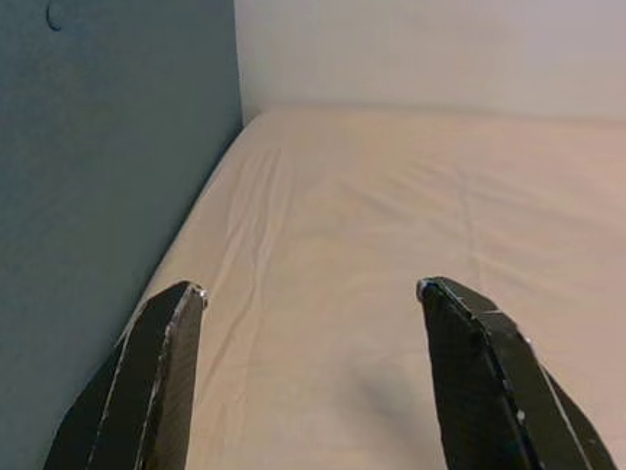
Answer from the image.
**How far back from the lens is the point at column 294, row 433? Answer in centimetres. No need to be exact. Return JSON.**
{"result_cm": 54}

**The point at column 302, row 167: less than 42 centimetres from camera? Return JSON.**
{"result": false}

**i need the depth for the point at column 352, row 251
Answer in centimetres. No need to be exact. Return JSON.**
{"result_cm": 73}

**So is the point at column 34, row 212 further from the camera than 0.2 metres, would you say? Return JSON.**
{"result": true}

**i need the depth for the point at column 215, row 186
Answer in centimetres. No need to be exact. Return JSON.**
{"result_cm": 84}

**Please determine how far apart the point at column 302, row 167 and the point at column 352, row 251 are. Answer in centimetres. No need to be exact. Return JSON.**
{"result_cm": 19}

